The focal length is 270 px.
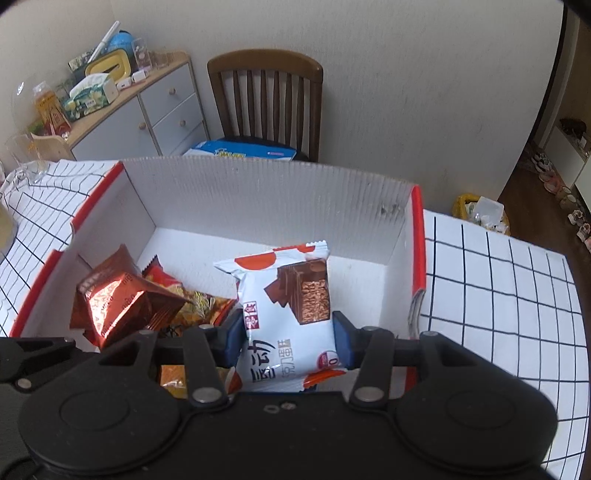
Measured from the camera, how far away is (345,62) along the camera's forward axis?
0.71 meters

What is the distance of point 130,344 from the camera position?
7.7cm

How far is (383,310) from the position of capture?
0.746 feet

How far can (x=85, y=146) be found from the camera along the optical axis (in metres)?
0.52

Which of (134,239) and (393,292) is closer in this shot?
(393,292)

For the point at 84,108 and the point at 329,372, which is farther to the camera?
the point at 84,108

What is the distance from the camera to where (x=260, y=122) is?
97.6 centimetres

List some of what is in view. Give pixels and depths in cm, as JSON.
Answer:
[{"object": "box", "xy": [259, 192], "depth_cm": 23.0}, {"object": "white wafer packet", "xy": [292, 314], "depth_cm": 13.1}]

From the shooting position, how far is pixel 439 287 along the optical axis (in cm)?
24.9

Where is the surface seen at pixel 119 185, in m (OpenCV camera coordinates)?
(-0.173, -0.067, 0.236)

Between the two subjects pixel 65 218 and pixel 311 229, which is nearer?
pixel 311 229

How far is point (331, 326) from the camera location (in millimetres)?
129

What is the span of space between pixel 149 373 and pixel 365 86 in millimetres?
951

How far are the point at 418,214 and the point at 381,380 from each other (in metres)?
0.14

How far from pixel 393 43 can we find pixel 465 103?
0.31m

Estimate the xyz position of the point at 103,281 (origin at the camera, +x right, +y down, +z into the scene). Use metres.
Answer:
(-0.126, 0.021, 0.155)

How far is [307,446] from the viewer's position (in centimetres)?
4.2

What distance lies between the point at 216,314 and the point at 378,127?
902 mm
